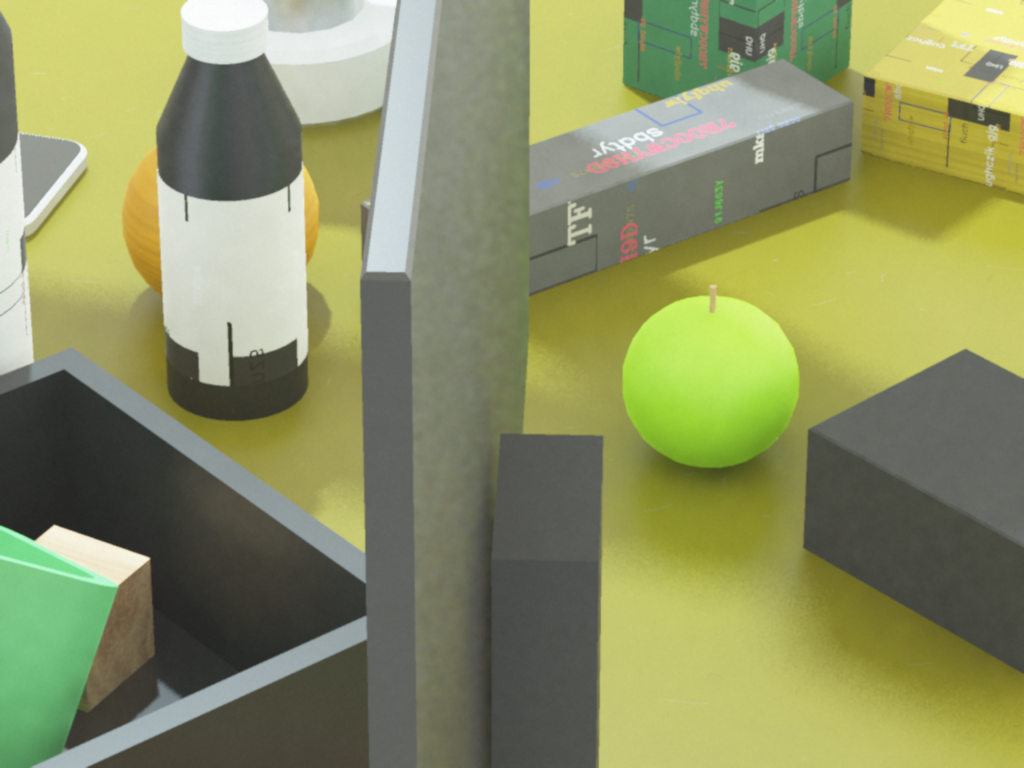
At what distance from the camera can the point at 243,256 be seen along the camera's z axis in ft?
5.243

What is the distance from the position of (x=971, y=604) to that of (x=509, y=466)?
1.481 feet

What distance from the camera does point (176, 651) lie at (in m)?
1.501

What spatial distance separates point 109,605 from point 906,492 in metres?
0.287

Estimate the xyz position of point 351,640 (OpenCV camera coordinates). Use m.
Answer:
(-0.049, 0.078, 1.380)

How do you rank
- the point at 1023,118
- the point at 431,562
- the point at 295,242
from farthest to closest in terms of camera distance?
the point at 1023,118 → the point at 295,242 → the point at 431,562

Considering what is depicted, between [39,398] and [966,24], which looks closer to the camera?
[39,398]

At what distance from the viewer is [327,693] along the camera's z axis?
4.526 ft

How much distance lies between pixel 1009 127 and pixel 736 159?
0.111 meters

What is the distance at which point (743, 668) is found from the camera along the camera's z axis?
150.2 centimetres

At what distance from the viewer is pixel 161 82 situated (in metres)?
1.857

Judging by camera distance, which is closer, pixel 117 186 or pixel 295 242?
pixel 295 242

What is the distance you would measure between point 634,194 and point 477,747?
2.328ft

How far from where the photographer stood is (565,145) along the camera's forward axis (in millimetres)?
1736

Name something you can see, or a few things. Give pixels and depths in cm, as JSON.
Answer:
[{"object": "bottle", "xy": [232, 222], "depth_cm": 159.0}]

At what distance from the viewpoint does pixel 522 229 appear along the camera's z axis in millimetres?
1297

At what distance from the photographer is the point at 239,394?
162.8 cm

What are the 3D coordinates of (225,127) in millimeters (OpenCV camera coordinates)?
(-100, -89, 1576)
